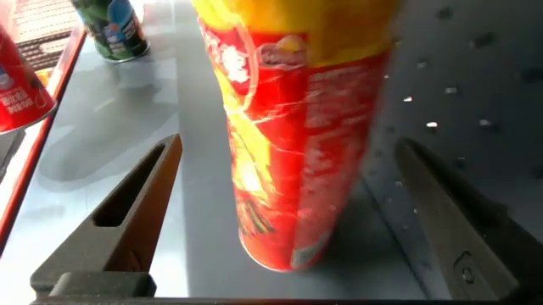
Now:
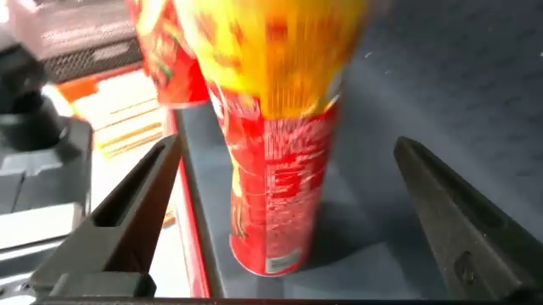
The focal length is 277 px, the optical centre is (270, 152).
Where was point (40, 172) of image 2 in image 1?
out of view
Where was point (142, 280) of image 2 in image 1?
on the gripper
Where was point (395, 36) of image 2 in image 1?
hidden
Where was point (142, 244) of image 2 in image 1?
on the gripper
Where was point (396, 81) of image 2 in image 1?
hidden
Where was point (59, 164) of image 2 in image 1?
out of view
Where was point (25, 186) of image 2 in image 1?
out of view
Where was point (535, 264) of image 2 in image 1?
on the gripper
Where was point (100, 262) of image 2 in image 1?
on the gripper
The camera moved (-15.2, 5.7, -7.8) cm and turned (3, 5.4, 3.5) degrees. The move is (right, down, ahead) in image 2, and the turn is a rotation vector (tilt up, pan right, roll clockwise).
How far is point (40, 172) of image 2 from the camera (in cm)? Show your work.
Match in image 1: out of view, so can't triangulate
Depth: about 43.5 cm
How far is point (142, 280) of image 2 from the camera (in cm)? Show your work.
Match in image 1: it moves with the camera, so can't triangulate
Depth: about 6.2 cm
